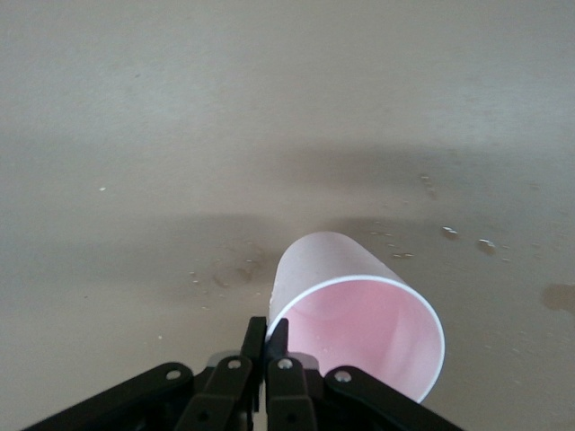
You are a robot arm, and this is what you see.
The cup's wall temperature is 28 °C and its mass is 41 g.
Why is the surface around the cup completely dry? It isn't completely dry; there are drops of liquid on it.
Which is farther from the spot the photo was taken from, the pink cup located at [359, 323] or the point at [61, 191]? point at [61, 191]
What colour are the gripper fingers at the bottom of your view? Black
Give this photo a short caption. Gripper at the rim of a tipped cup
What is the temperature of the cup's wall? 28 °C
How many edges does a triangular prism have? Nine
